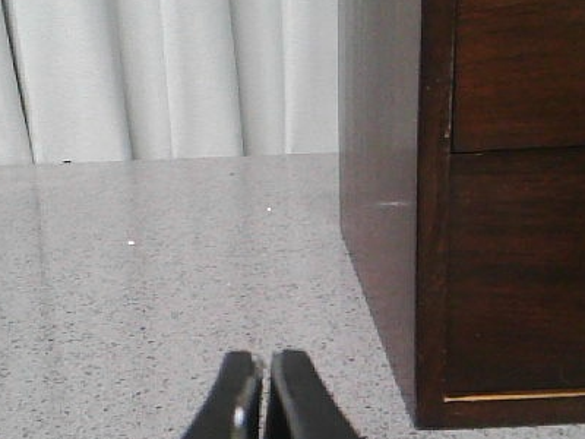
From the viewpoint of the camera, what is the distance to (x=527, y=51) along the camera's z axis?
26.0 centimetres

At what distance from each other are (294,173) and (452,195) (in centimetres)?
43.5

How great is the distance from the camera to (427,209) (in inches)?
10.87

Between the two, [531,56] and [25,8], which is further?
[25,8]

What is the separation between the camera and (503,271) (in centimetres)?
28.6

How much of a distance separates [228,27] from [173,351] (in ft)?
1.461

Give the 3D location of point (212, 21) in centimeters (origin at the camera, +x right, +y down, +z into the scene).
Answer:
(-8.1, -20.1, 72.3)

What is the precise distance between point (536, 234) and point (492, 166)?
33 mm

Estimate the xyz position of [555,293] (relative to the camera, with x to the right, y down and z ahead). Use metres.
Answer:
(0.103, 0.029, 0.290)

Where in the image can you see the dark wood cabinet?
(380, 169)

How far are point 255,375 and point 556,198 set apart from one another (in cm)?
20.6

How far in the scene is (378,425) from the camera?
310mm

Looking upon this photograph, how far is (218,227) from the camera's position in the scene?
0.558 metres

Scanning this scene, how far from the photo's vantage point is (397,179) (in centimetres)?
30.9

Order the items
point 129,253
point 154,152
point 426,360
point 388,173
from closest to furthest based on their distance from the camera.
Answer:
point 426,360
point 388,173
point 129,253
point 154,152

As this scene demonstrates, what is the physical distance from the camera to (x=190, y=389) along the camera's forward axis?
1.114ft

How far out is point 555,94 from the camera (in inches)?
10.42

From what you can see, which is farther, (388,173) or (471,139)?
(388,173)
